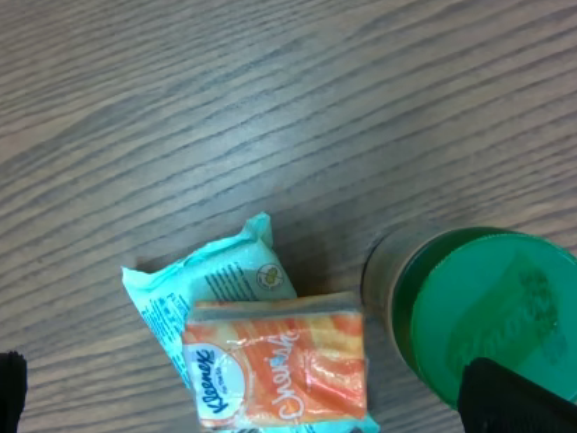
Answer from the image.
Measured across, the orange packet at 272,352 comes to 5 centimetres.
Weighing the green cap against the pale teal packet at 231,271 for camera distance, the nearer is the green cap.
The overall length of the orange packet at 272,352 works out to 7 centimetres.
The camera depth at the orange packet at 272,352 is 19 centimetres.
